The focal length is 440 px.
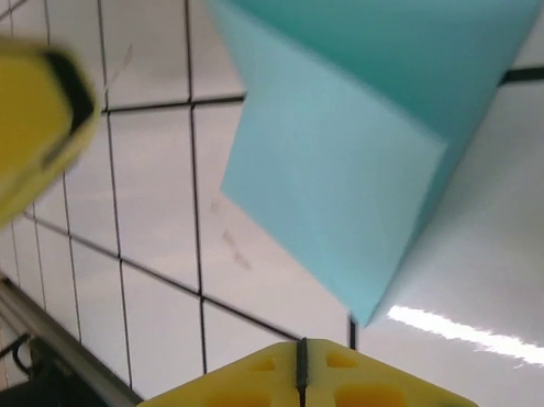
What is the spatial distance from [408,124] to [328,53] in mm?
40

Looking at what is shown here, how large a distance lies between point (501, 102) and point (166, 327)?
22.6 centimetres

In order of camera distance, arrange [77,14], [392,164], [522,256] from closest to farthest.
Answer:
[522,256] → [392,164] → [77,14]

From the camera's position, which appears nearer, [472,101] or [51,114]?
[51,114]

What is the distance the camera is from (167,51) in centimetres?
22.5

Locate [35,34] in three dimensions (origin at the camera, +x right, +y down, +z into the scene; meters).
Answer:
(-0.198, -0.142, 0.372)

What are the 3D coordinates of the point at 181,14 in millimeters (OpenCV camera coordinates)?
(-44, -92, 212)

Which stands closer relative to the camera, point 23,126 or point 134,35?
point 23,126

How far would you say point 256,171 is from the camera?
18.6cm

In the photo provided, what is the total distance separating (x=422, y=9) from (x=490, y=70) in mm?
28

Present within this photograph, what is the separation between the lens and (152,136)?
0.25m

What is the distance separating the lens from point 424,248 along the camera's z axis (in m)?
0.13

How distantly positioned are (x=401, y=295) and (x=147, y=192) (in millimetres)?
172

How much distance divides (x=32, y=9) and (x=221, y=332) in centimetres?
32.4

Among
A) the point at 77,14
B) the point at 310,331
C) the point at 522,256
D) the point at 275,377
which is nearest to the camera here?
the point at 275,377

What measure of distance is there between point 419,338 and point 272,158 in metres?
0.09

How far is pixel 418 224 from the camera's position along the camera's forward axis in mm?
133

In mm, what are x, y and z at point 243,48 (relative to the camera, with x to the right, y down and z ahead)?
(-12, -65, 182)

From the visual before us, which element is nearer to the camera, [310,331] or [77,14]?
[310,331]

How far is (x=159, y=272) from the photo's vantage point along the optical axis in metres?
0.27

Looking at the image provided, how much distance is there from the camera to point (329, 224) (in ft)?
0.53

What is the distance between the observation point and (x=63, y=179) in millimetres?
372

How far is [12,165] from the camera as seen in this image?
3.06 inches
